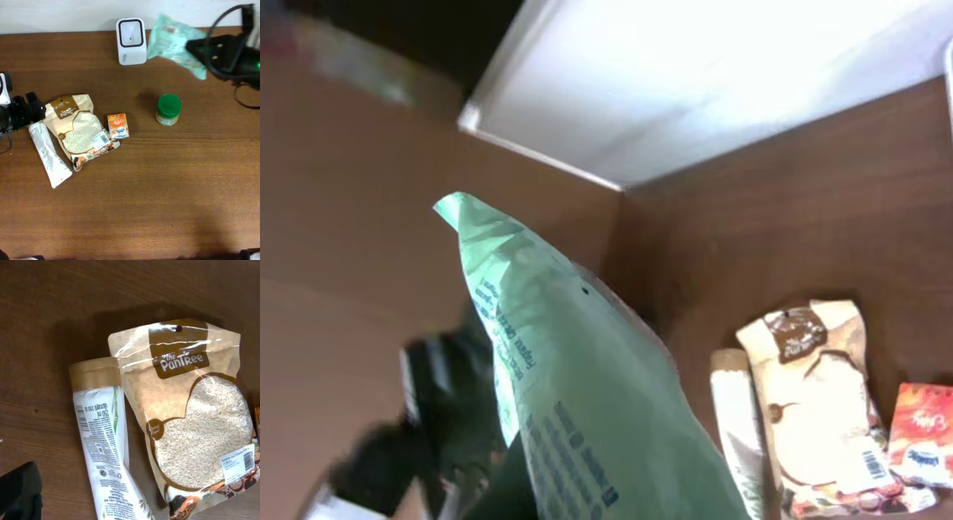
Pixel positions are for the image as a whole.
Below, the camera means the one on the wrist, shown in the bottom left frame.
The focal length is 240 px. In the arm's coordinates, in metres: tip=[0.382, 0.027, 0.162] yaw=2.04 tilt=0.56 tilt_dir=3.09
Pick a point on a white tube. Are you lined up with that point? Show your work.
White tube: pixel (103, 455)
Going straight down, the gripper lands at: (115, 430)
Error right in the picture: about -0.010 m
Error up in the picture: about -0.024 m
Picture right, in the arm's axes = (cos(yaw), sin(yaw)) = (cos(2.04), sin(2.04)) = (-0.452, 0.892)
Picture up, in the arm's axes = (-sin(yaw), cos(yaw)) = (-0.892, -0.452)
Move = error right * picture right + error up * picture up = -0.010 * (-0.452, 0.892) + (-0.024) * (-0.892, -0.452) = (0.026, 0.002) m
Target = tip + move = (0.382, 0.027) + (0.026, 0.002) = (0.408, 0.029) m
Distance to move = sqrt(0.026^2 + 0.002^2) = 0.026 m
Lined up (within 0.02 m)? 0.026 >= 0.02, so no
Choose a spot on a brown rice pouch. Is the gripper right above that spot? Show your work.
Brown rice pouch: pixel (194, 426)
Going straight down, the gripper lands at: (115, 430)
Error right in the picture: about 0.095 m
Error up in the picture: about -0.003 m
Picture right, in the arm's axes = (cos(yaw), sin(yaw)) = (cos(2.04), sin(2.04)) = (-0.452, 0.892)
Picture up, in the arm's axes = (-sin(yaw), cos(yaw)) = (-0.892, -0.452)
Move = error right * picture right + error up * picture up = 0.095 * (-0.452, 0.892) + (-0.003) * (-0.892, -0.452) = (-0.040, 0.086) m
Target = tip + move = (0.382, 0.027) + (-0.040, 0.086) = (0.342, 0.113) m
Distance to move = sqrt((-0.040)^2 + 0.086^2) = 0.095 m
Lined up (within 0.02 m)? 0.095 >= 0.02, so no
